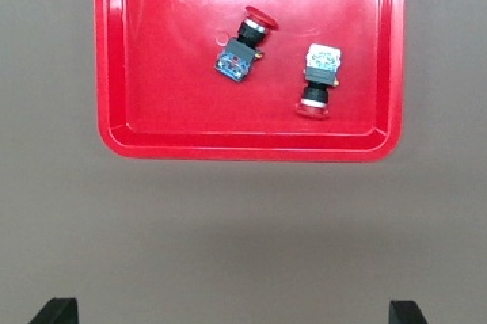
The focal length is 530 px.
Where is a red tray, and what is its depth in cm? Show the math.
Position in the image: (109, 39)
Edges: (95, 36), (404, 36)
Apparent size = 404 - 95 = 309 px
Real size ≈ 33.3 cm
Depth = focal length * real size / apparent size = 530 * 33.3 / 309 = 57.1 cm
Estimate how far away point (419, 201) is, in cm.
59.9
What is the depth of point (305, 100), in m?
0.563
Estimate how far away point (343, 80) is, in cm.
58.9
